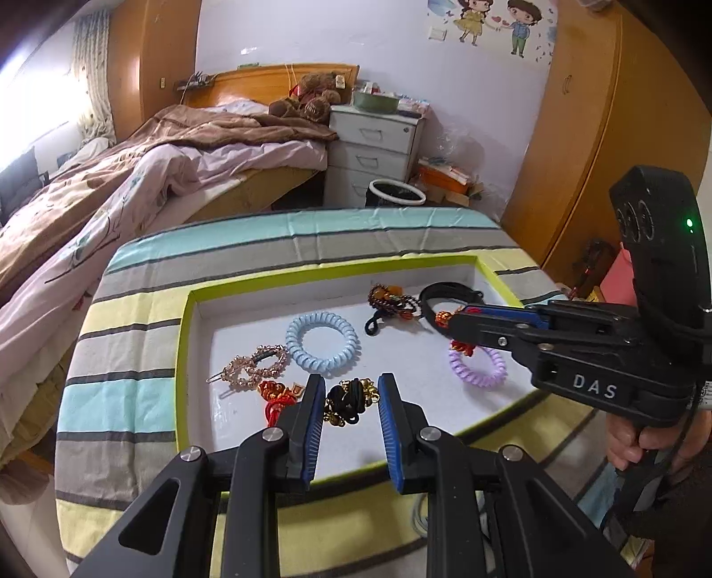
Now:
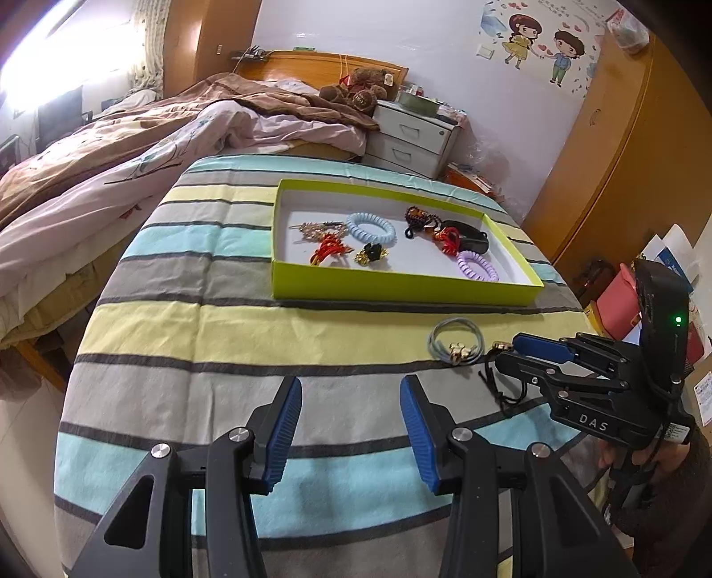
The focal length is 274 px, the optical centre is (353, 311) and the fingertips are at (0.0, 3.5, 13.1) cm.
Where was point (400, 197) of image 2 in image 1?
[359, 270]
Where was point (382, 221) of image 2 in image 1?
[336, 319]
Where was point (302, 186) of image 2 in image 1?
[221, 293]
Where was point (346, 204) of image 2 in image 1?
[286, 298]
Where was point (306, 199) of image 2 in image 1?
[232, 305]
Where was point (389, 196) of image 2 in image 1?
[343, 274]
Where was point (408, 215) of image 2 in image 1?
[372, 298]
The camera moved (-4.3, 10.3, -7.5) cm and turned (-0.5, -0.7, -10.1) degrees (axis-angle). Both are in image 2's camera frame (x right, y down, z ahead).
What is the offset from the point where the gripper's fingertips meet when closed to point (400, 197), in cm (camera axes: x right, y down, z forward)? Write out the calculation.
In image 1: (359, 270)
Lens distortion: too large to triangulate
Estimated depth ≈ 30.9 cm
Right of the camera ≈ 5.8 cm
Down from the camera ≈ -13.9 cm
From the fingertips = (right, down, depth) − fingertips = (5.8, -13.9, 30.9) − (0.0, 3.5, 13.1) = (5.8, -17.4, 17.8) cm
Between the fingers? no
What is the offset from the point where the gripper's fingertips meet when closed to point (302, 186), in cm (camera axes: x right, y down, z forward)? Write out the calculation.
In image 1: (221, 293)
Lens distortion: too large to triangulate
Estimated depth ≈ 27.7 cm
Right of the camera ≈ -5.6 cm
Down from the camera ≈ -13.8 cm
From the fingertips = (right, down, depth) − fingertips = (-5.6, -13.8, 27.7) − (0.0, 3.5, 13.1) = (-5.6, -17.3, 14.6) cm
Between the fingers? no
